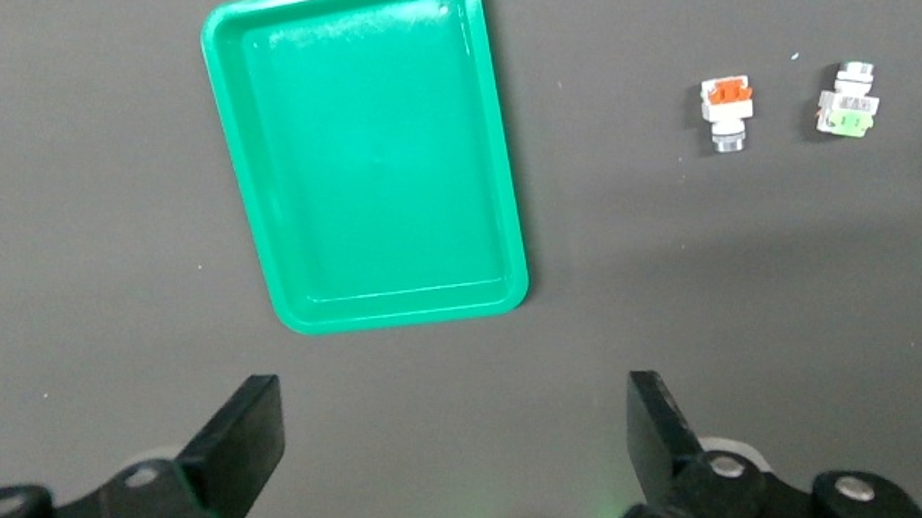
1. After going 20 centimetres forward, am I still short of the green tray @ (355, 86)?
Yes.
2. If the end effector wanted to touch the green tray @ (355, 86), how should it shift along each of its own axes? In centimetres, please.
Go 12.2 centimetres to the left, 12.4 centimetres up and 41.2 centimetres forward.
